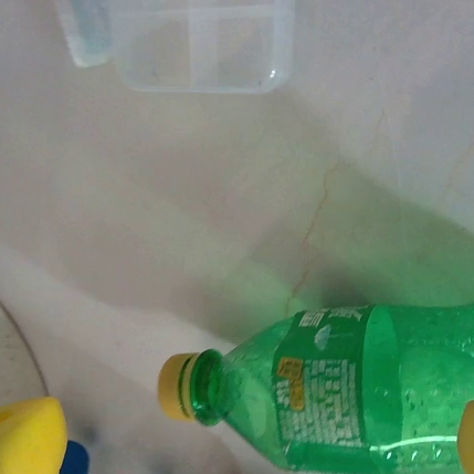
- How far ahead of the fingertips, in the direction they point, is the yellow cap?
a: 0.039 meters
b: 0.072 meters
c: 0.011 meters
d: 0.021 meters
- b
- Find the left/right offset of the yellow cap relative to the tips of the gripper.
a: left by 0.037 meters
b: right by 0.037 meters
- a
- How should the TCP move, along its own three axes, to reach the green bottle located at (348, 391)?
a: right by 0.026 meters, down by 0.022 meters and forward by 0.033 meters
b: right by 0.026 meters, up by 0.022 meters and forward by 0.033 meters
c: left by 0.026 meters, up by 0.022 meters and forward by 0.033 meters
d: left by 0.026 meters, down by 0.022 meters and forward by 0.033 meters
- a
